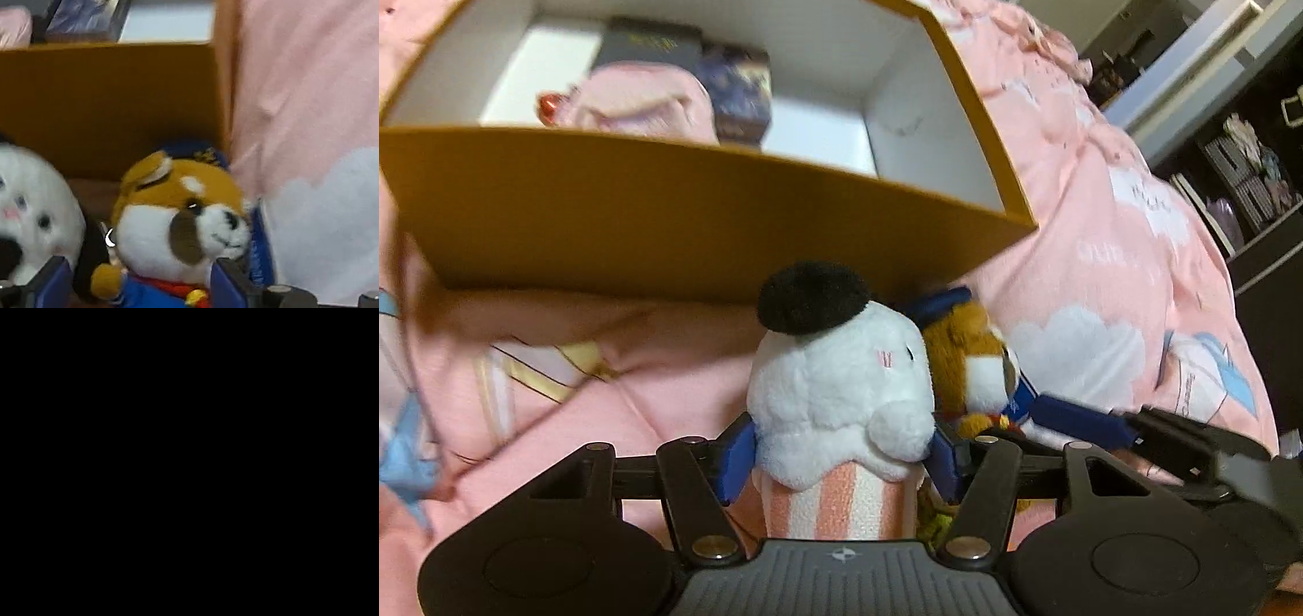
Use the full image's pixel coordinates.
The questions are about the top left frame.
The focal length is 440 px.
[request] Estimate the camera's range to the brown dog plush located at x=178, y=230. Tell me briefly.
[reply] 17.5 centimetres.
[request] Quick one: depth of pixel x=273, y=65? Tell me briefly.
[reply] Pixel x=273, y=65 sits about 27.9 centimetres away.
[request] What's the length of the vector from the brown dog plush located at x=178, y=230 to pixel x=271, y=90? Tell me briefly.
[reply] roughly 12.7 centimetres
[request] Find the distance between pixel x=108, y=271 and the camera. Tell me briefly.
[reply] About 17.1 centimetres from the camera.
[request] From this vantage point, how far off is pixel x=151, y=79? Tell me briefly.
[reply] Maybe 20.4 centimetres.
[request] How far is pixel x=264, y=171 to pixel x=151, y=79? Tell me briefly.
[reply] About 7.2 centimetres apart.
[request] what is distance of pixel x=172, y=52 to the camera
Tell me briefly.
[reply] Roughly 18.9 centimetres from the viewpoint.
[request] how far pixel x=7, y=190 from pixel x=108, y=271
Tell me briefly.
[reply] roughly 5.5 centimetres
